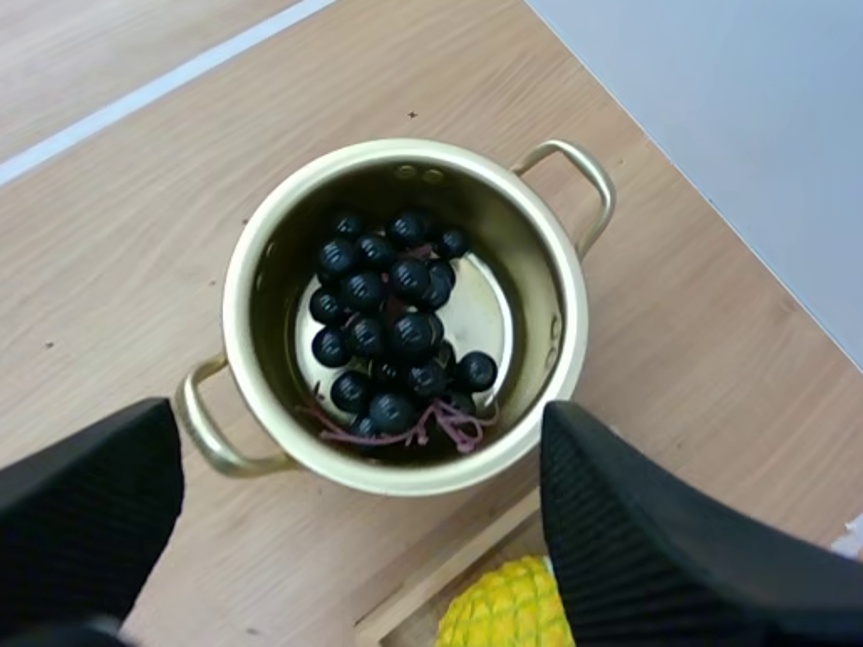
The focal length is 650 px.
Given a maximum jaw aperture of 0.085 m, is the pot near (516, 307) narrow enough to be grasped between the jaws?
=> no
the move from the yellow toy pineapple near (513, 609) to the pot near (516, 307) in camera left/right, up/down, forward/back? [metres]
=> right 0.012, up 0.117, forward 0.090
